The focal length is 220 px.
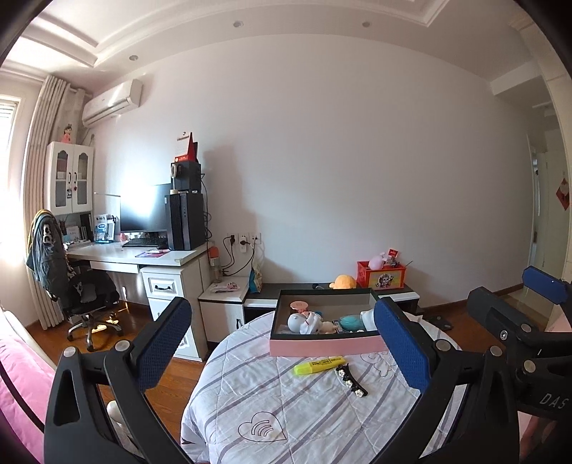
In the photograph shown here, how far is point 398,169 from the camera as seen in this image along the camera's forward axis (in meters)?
1.526

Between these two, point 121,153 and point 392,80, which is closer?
point 392,80

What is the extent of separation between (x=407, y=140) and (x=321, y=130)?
0.735 metres

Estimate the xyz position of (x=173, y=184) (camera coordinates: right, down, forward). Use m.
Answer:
(-0.716, -0.335, 1.321)

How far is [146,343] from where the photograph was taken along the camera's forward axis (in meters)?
0.066

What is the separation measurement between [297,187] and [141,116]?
1647 mm

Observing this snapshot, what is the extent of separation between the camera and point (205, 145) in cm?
157.8

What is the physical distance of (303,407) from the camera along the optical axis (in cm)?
27.3

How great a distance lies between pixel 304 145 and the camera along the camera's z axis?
1546mm

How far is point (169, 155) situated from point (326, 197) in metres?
1.330

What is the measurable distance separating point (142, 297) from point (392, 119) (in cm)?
284.1

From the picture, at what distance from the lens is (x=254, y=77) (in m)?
1.488

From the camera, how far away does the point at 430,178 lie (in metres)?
1.515

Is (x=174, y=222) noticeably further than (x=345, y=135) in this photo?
No

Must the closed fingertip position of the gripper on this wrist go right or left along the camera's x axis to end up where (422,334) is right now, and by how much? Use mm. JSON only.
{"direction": "right", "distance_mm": 58}

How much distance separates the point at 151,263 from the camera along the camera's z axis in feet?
3.724

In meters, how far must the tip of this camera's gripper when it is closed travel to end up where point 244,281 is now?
1.484

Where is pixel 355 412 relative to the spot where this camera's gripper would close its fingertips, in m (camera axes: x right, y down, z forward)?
(0.119, 0.247, 0.118)

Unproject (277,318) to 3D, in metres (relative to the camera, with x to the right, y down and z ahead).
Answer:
(-0.007, 0.209, 0.525)

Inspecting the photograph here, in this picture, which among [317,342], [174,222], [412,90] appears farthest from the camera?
[412,90]

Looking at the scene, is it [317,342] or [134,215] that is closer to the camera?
[317,342]

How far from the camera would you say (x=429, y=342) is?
2.54 inches

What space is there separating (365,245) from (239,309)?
1038 mm

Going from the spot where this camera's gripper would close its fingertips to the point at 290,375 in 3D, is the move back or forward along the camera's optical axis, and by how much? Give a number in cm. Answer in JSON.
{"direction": "forward", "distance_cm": 22.7}

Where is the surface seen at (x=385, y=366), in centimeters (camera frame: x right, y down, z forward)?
(21.2, 26.5, 34.9)

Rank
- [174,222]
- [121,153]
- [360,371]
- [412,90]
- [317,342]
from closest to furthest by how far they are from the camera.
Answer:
[360,371] → [317,342] → [174,222] → [412,90] → [121,153]

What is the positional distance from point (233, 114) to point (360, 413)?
1.860m
